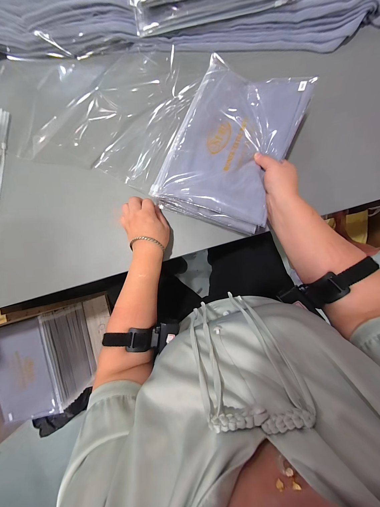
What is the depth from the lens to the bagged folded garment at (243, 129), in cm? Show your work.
Edge pixels: (294, 77), (238, 232)
Physical size across the line of sight: about 29.7 cm
Size in the image = sqrt((294 - 238)^2 + (232 - 77)^2) = 165 px
Focal length: about 190 px
Distance from the camera = focal length * physical size / size in the image = 190 * 29.7 / 165 = 34.2 cm
